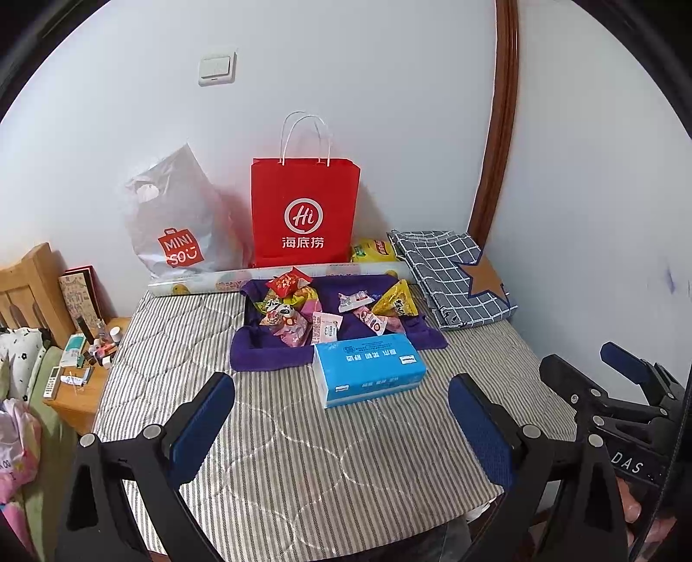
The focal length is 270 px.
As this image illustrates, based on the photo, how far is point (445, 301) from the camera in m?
0.543

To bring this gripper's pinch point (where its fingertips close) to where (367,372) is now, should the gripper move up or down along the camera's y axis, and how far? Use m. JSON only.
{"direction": "down", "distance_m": 0.065}

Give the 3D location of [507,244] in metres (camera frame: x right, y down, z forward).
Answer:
(0.515, -0.175, 0.695)

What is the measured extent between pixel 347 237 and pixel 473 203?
489 mm

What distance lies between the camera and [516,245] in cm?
66.5

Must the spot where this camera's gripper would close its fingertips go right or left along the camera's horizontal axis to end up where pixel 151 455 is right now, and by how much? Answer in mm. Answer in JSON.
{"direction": "left", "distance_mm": 55}

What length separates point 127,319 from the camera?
0.682 metres

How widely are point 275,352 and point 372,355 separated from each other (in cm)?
14.8

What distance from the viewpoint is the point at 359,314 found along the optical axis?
0.521 metres

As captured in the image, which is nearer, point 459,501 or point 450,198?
point 459,501

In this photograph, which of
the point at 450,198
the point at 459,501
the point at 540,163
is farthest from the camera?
the point at 450,198

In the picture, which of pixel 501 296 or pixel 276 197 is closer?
pixel 276 197

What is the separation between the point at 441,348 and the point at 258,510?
42.5 centimetres

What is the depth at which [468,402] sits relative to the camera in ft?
0.294

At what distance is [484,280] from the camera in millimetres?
635

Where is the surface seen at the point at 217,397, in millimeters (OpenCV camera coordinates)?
(-49, 38, 92)

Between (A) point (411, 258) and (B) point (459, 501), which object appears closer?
(B) point (459, 501)

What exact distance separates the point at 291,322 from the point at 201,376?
0.180 m

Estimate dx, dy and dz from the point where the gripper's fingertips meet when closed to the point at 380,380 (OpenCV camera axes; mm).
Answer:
(55, 76, 228)

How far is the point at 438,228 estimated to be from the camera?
0.797 m

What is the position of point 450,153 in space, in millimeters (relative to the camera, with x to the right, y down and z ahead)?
(318, -434, 648)

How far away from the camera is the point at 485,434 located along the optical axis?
7.4 cm

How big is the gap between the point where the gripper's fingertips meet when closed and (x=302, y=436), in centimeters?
25.4

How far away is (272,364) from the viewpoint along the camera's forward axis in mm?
405

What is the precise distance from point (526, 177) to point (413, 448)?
2.467ft

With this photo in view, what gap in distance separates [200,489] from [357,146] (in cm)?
75.6

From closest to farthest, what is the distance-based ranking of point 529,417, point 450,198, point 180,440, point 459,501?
point 180,440 → point 459,501 → point 529,417 → point 450,198
